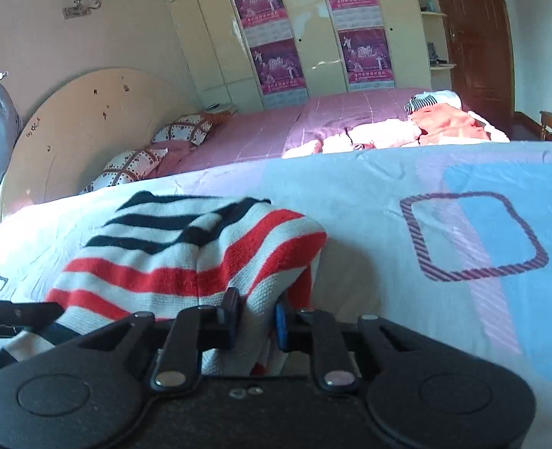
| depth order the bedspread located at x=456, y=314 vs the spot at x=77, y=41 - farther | the spot at x=77, y=41 |
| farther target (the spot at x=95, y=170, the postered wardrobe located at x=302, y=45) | the postered wardrobe located at x=302, y=45 |
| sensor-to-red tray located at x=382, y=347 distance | not in frame |
